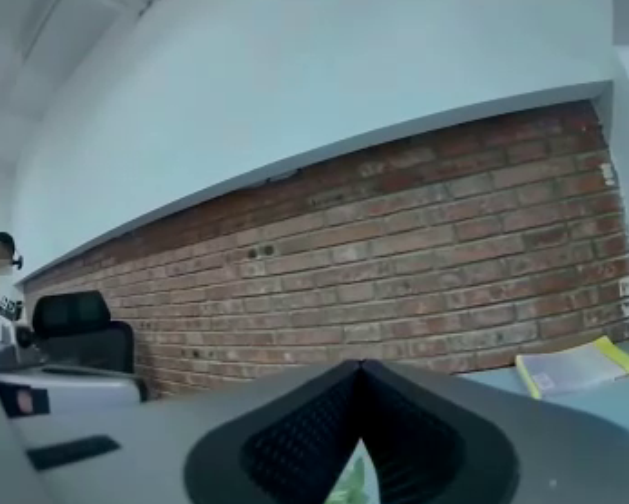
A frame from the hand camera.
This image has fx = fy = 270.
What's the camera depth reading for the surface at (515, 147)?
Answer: 57 cm.
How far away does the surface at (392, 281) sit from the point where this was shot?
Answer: 74 cm.
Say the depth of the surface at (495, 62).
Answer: 47 cm.
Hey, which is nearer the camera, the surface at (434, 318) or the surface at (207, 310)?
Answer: The surface at (434, 318).
